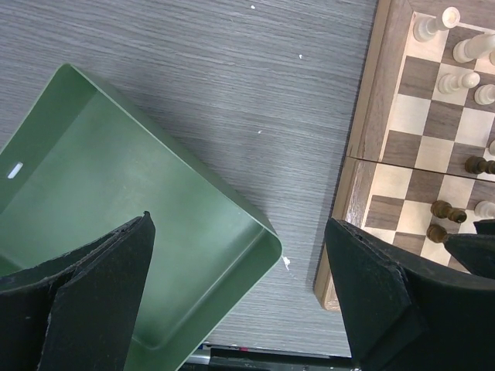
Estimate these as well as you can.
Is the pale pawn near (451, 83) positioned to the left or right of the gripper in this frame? right
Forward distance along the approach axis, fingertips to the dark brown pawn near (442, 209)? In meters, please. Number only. 0.068
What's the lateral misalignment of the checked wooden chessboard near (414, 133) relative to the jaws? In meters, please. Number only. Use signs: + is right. 0.145
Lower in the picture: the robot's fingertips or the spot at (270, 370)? the spot at (270, 370)
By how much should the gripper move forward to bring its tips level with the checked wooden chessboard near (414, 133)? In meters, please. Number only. 0.115
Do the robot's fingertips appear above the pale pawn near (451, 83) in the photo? no
